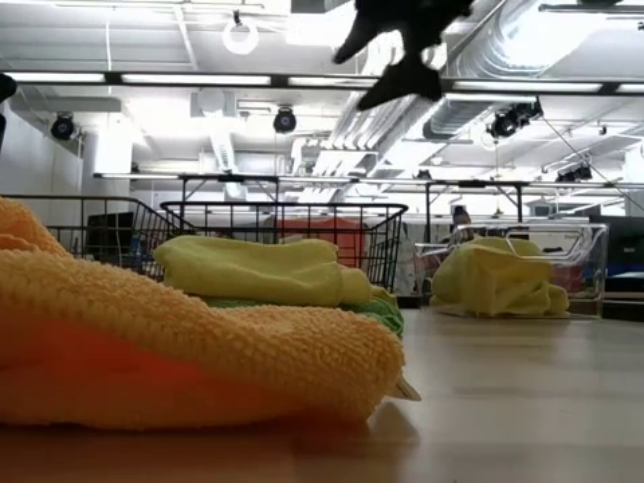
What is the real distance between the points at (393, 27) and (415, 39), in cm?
3.8
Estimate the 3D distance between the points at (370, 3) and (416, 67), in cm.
9.2
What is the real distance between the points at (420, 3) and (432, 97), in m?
0.113
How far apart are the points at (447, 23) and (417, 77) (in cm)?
5.5
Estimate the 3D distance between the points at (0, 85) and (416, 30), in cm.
38.6
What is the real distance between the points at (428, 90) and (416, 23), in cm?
7.3
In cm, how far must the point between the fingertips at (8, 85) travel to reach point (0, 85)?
0.6
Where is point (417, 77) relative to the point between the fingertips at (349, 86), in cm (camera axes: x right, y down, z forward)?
7.5, -1.3, 0.9
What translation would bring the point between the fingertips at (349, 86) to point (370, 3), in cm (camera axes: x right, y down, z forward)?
1.4, -6.9, -3.2
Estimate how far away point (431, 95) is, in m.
0.508
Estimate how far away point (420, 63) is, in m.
0.477
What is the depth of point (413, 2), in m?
0.427
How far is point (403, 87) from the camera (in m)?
0.466
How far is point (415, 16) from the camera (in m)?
0.428
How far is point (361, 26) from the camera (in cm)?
42.2
